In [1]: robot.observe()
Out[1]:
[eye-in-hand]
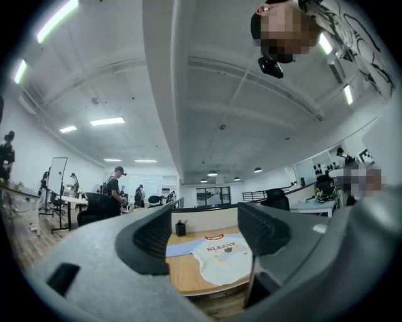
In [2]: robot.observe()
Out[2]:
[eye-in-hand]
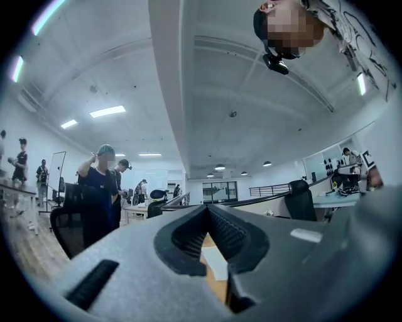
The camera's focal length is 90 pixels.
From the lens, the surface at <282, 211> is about 0.9 m away.
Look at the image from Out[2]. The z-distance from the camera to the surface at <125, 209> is 1.4 m.
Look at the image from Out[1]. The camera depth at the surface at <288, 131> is 3.7 m.
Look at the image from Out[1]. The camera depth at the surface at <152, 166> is 5.3 m.
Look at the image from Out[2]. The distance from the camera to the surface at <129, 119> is 2.9 m.
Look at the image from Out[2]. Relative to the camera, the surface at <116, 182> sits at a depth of 1.3 m.
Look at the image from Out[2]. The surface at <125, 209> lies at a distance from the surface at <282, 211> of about 2.6 m.
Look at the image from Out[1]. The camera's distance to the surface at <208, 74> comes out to 1.8 m.
